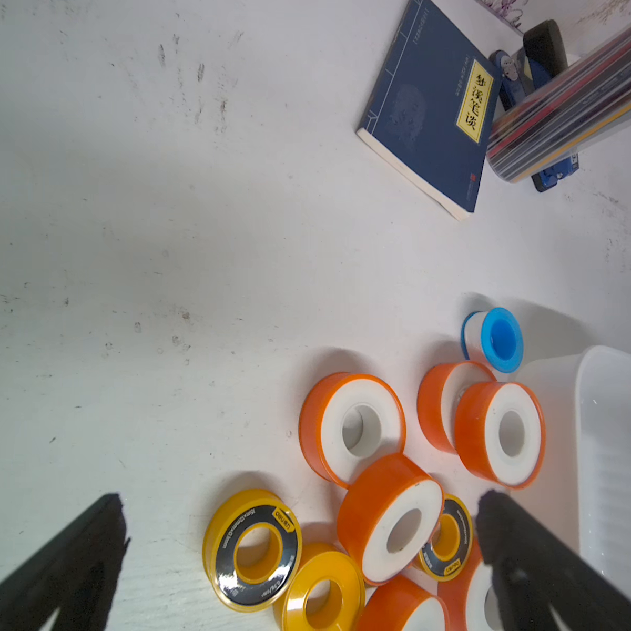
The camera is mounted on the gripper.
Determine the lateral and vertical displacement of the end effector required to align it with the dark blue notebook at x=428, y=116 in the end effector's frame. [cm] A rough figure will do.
11 cm right, then 9 cm up
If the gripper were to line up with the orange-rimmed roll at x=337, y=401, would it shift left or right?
right
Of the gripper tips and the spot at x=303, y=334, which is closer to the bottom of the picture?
the gripper tips
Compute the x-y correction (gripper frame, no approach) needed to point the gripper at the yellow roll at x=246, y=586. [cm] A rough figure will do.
4 cm left, then 13 cm down
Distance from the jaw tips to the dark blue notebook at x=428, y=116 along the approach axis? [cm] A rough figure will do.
31 cm
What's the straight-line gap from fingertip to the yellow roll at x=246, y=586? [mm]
139 mm
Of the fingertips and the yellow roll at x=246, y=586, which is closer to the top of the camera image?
the fingertips
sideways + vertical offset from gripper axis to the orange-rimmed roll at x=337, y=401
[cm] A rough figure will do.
2 cm right, then 6 cm down
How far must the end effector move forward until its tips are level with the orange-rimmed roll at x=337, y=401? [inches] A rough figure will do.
5 in
